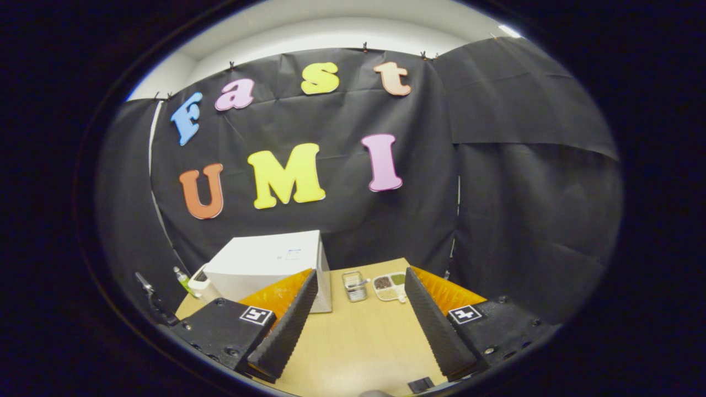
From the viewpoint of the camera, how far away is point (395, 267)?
0.77 m

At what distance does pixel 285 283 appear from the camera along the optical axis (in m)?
0.11

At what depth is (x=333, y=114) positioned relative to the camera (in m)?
0.72

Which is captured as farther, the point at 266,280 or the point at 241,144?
the point at 241,144

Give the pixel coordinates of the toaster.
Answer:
(198, 284)

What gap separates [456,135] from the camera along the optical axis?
30.15 inches

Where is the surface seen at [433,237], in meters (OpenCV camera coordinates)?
(0.460, 0.230, 0.936)

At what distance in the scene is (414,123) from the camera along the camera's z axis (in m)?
0.77

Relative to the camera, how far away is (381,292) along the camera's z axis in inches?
23.38

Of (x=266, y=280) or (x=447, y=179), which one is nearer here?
(x=266, y=280)

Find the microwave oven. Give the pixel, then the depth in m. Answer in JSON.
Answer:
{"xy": [271, 265], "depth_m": 0.454}

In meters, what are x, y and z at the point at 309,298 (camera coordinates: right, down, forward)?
(-0.034, 0.081, 0.112)

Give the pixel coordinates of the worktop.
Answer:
(353,342)

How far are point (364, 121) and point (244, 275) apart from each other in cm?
84.8

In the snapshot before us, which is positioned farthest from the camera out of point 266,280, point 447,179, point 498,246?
point 447,179

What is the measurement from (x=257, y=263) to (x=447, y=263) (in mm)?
1105

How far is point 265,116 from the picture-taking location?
0.66 m

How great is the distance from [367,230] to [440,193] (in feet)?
1.49

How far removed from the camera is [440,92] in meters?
0.72

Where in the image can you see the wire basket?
(354, 285)

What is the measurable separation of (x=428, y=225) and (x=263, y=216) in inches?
33.72
